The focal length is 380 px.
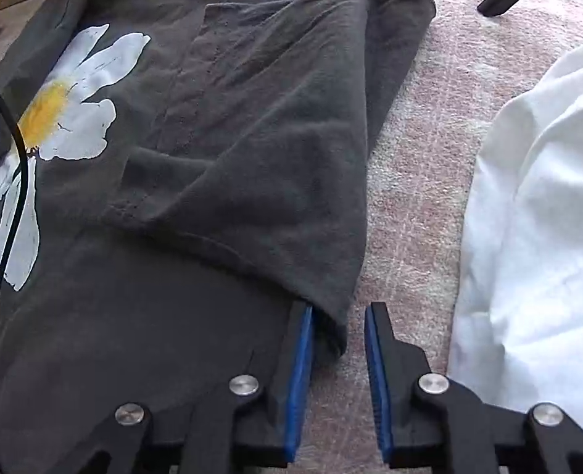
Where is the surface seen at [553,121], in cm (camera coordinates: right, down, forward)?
(9.2, -4.0, 10.6)

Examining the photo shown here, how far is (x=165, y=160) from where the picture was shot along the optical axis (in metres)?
0.173

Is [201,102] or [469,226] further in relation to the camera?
[201,102]

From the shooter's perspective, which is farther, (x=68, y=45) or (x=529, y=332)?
(x=68, y=45)

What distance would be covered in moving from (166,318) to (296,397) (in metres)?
0.097

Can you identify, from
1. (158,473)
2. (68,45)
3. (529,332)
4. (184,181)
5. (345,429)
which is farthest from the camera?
(68,45)

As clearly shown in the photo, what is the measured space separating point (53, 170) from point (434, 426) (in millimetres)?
244

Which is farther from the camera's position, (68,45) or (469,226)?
(68,45)

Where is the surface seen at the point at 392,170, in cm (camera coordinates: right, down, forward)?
(4.4, -2.9, 16.1)

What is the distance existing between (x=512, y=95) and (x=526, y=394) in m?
0.150

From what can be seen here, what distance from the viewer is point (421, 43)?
18.4cm

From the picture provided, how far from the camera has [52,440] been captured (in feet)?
0.481

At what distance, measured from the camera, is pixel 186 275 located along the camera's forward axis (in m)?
0.159

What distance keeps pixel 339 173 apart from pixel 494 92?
108 millimetres

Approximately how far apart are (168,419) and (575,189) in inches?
5.11

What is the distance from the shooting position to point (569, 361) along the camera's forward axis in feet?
0.256

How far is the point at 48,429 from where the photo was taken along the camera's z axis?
14.9 cm

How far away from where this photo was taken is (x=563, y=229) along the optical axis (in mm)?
95

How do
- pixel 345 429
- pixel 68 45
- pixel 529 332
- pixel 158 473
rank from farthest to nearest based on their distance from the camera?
1. pixel 68 45
2. pixel 345 429
3. pixel 529 332
4. pixel 158 473

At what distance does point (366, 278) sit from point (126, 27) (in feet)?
0.850

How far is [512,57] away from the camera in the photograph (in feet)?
0.556

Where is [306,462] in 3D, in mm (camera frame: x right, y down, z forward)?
(3, 85, 125)

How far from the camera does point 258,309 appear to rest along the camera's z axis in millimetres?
142
